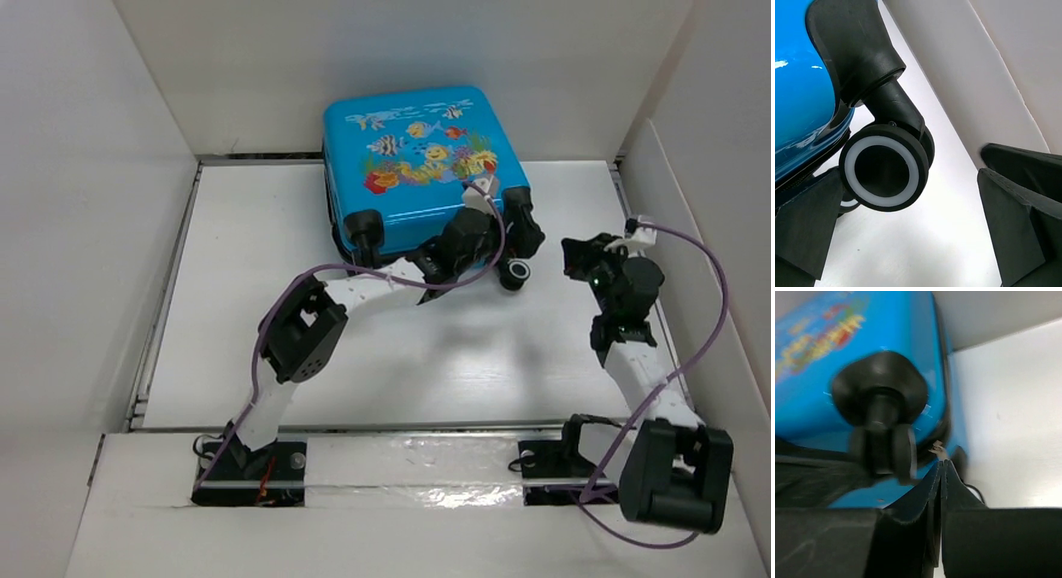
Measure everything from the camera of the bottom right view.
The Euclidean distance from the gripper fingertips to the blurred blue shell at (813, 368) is 0.20 m.
